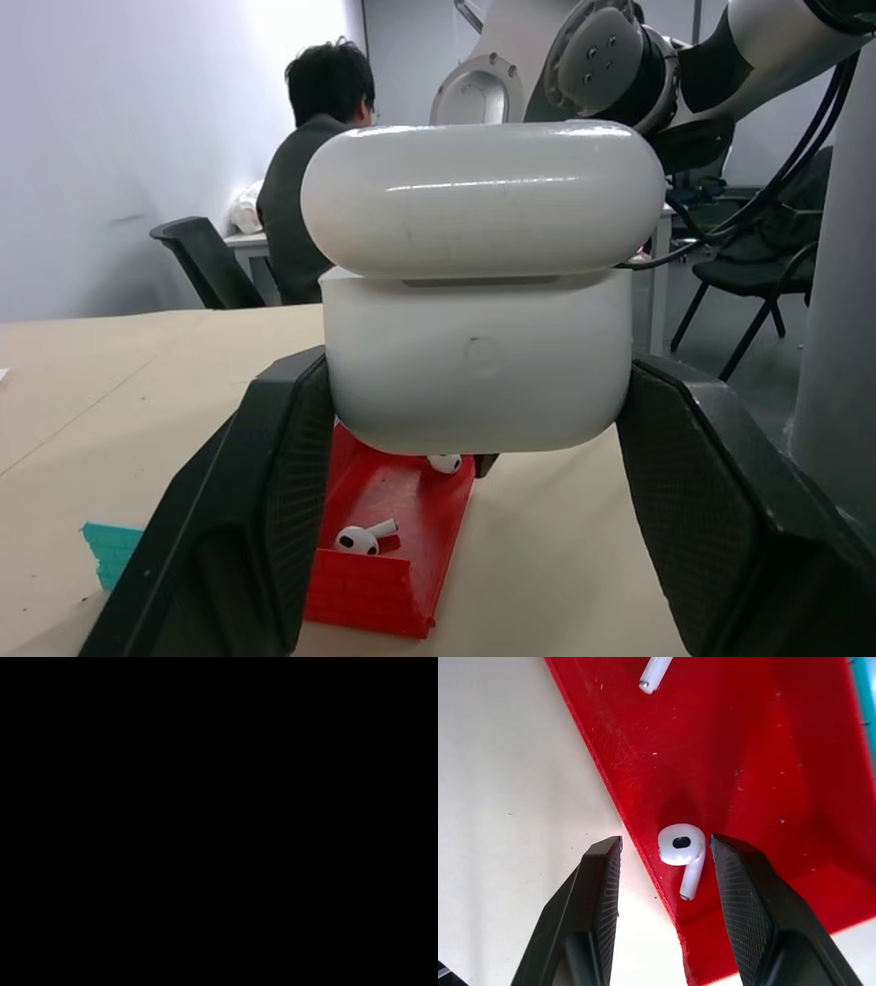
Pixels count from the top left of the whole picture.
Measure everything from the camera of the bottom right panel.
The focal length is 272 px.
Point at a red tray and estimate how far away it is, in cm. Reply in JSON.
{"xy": [794, 760], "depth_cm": 10.9}
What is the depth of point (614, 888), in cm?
8.0
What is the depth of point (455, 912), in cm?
12.6
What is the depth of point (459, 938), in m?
0.13
